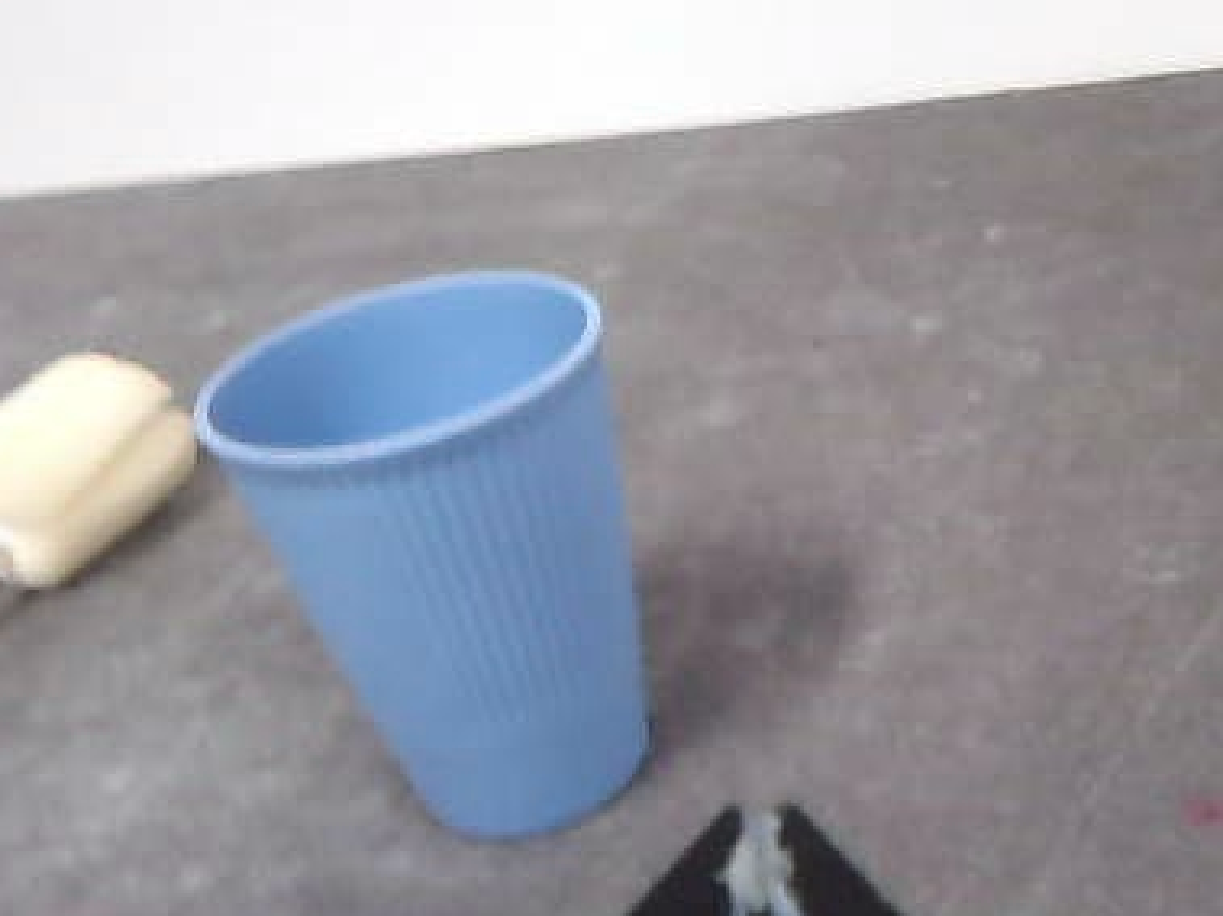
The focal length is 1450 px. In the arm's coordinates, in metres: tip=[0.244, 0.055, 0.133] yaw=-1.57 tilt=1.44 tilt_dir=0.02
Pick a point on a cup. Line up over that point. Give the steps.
Cup: pixel (453, 549)
Where the gripper would land: below the image
Offset right in the image ≈ -0.063 m
Offset up in the image ≈ 0.135 m
Image right, in the arm's axes = (cos(yaw), sin(yaw)) = (cos(-1.57), sin(-1.57)) = (0.001, -1.000)
Image up, in the arm's axes = (-sin(yaw), cos(yaw)) = (1.000, 0.001)
Move = offset right × image right + offset up × image up = -0.063 × (0.001, -1.000) + 0.135 × (1.000, 0.001) = (0.135, 0.063) m
New position = tip + move = (0.244, 0.055) + (0.135, 0.063) = (0.379, 0.118) m
Length of the move = √(0.135² + 0.063²) = 0.149 m
Lined up before the move (within 0.02 m)? 0.149 ≥ 0.02, so no
